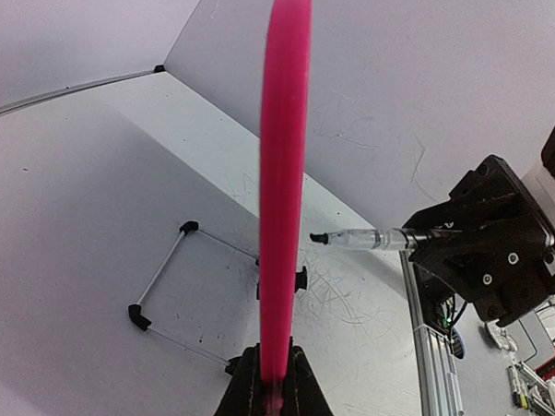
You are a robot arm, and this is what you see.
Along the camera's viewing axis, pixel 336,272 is 0.493 m out.
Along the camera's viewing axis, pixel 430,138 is 0.629 m out.
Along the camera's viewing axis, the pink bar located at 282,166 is 0.049 m out.
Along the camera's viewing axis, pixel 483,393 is 0.481 m out.
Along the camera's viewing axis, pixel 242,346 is 0.300 m out.
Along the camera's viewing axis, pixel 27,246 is 0.223 m out.
